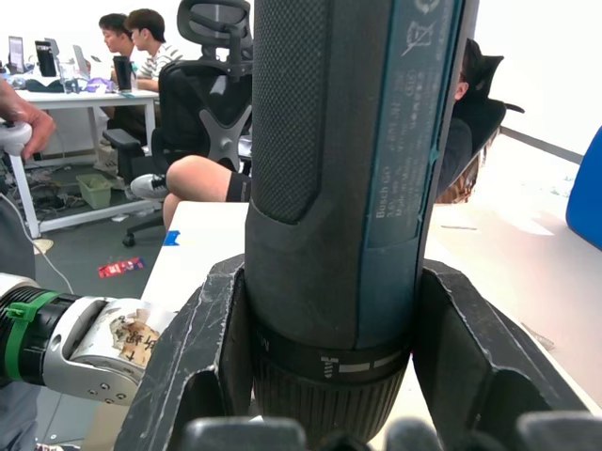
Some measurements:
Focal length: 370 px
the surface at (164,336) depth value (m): 0.062
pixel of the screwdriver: (339,187)
